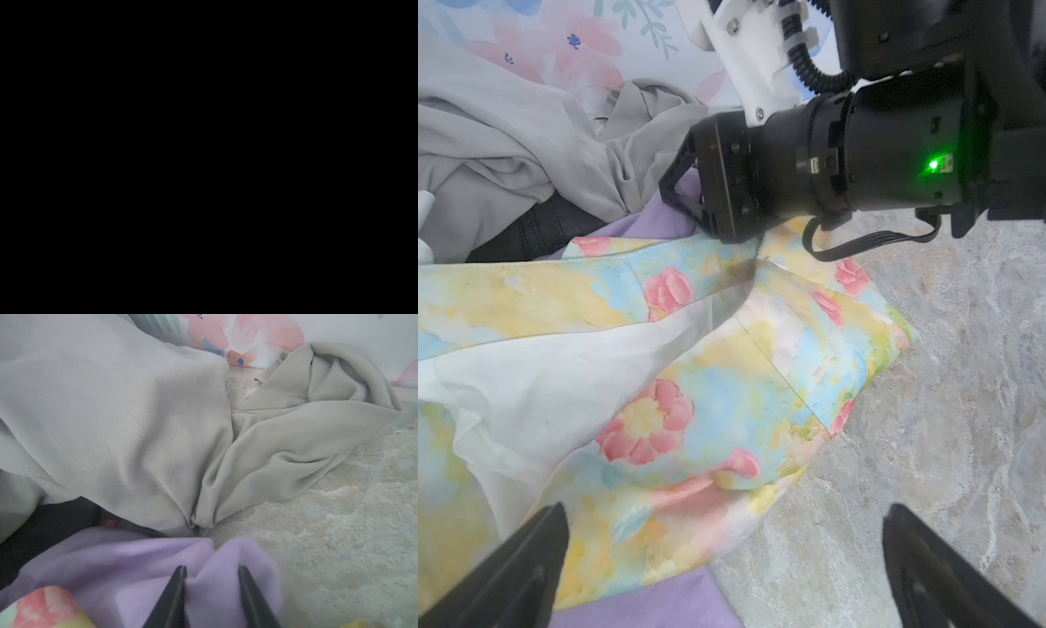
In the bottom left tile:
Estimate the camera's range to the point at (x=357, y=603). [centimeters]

Roughly 12.6 centimeters

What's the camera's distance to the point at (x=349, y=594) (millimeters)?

Roughly 129 millimeters

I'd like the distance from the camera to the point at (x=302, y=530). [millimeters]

Roughly 149 millimeters

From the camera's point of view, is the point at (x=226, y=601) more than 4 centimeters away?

Yes

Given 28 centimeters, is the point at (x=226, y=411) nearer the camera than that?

Yes

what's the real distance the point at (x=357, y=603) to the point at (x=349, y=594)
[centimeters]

Roughly 0.6 centimeters

